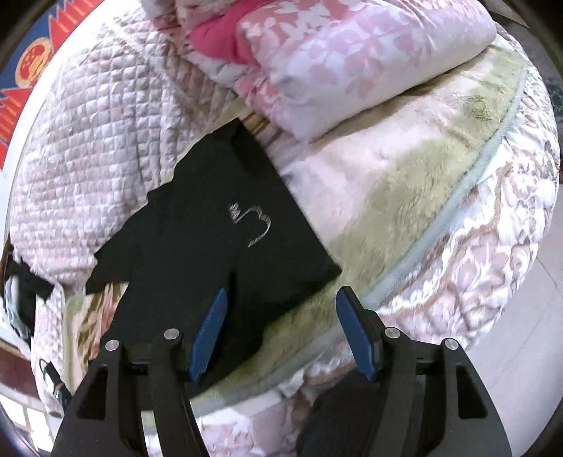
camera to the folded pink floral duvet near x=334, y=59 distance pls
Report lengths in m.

0.115 meters.

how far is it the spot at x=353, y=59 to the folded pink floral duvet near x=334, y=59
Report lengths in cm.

1.6 centimeters.

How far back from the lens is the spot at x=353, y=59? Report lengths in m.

0.115 meters.

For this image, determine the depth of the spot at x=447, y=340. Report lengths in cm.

6.2 centimeters.

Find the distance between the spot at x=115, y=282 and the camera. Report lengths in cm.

38.6 centimeters.

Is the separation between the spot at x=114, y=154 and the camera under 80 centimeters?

Yes.

